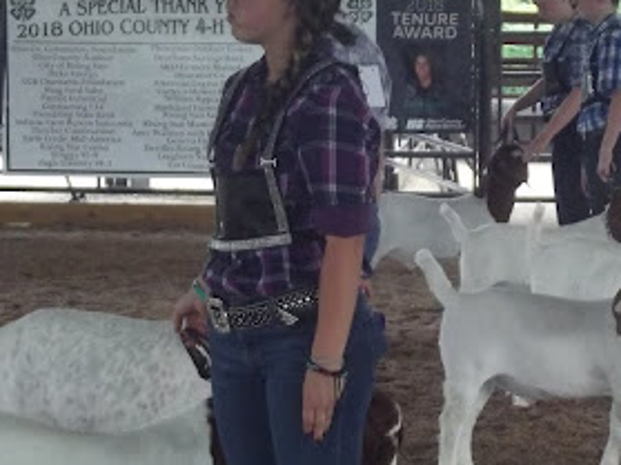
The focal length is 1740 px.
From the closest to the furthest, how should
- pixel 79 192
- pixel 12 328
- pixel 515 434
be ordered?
pixel 12 328 < pixel 515 434 < pixel 79 192

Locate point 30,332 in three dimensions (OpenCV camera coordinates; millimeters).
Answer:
(-789, 283, 4939)

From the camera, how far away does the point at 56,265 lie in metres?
10.6

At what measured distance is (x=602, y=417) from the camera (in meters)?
6.70

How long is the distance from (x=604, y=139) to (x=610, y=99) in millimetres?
174

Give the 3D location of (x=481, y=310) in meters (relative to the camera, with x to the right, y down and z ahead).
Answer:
(0.55, 0.25, 5.52)

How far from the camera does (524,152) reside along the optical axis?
7688mm

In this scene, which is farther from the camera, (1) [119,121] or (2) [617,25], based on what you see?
(1) [119,121]

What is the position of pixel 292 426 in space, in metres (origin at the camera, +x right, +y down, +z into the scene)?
(-0.03, 0.37, 3.28)

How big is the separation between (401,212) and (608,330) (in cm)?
333

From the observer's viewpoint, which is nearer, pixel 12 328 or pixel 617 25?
pixel 12 328

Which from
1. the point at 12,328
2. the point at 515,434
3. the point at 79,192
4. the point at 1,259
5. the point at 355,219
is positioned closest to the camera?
the point at 355,219

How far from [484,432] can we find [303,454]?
3254mm

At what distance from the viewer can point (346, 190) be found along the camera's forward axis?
10.3 feet

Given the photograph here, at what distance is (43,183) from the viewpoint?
15910 millimetres

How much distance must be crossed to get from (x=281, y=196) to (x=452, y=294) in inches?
93.3

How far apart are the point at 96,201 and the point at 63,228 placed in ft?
2.30

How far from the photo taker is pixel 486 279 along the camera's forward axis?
283 inches

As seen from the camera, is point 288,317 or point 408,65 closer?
point 288,317

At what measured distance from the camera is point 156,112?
12217mm

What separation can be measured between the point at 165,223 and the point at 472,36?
262 centimetres

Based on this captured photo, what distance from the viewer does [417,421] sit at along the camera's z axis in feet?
21.8

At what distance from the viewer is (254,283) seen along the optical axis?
3248mm
